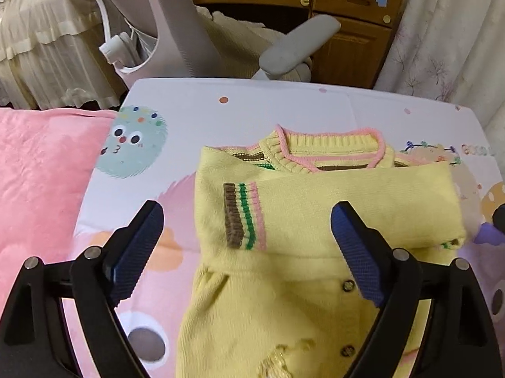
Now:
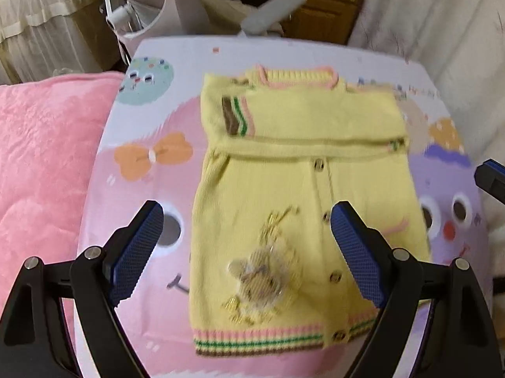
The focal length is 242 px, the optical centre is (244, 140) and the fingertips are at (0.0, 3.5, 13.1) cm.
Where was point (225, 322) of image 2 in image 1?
out of view
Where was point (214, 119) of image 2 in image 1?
[211, 220]
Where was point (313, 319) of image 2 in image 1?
out of view
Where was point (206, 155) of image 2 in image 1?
[197, 270]
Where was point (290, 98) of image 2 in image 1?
[319, 185]
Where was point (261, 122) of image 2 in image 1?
[276, 226]
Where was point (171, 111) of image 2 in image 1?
[160, 194]
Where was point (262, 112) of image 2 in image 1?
[278, 209]
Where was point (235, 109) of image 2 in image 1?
[241, 204]
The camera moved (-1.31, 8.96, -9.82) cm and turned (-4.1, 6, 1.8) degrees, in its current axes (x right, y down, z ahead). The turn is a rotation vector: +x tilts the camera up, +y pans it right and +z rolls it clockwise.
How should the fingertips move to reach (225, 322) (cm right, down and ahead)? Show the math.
Same point in image 1: out of view, so can't triangulate
Estimated depth ~ 20.1 cm
Right of the camera ~ -2.0 cm
Down from the camera ~ 19.2 cm
From the fingertips = (right, down, depth) - fingertips = (-2.0, 19.2, 20.1) - (0.0, 3.5, 13.1) = (-2.0, 15.7, 7.0) cm
Between the fingers? no
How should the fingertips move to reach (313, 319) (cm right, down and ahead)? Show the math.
Same point in image 1: out of view, so can't triangulate
Estimated depth ~ 20.1 cm
Right of the camera ~ 7.6 cm
Down from the camera ~ 19.6 cm
From the fingertips = (right, down, depth) - fingertips = (7.6, 19.6, 20.1) - (0.0, 3.5, 13.1) = (7.6, 16.1, 7.0) cm
Between the fingers? no
